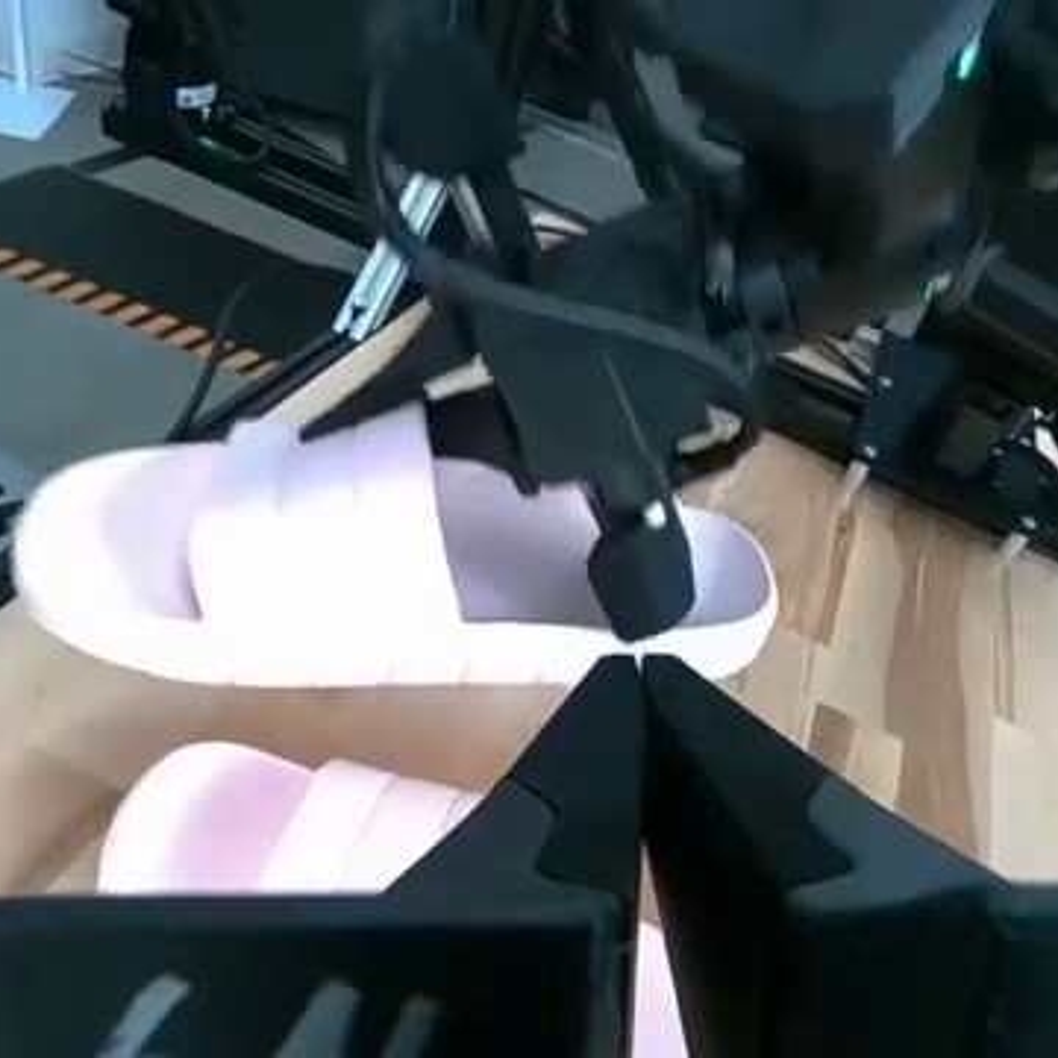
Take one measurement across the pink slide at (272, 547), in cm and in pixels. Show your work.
Real size ≈ 23.7 cm
Edges: (13, 551), (753, 541)
Size in the image = √((753 − 13)² + (551 − 541)²) = 740 px
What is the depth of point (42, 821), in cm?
31.0
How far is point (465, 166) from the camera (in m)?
0.27
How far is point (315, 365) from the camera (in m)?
0.55
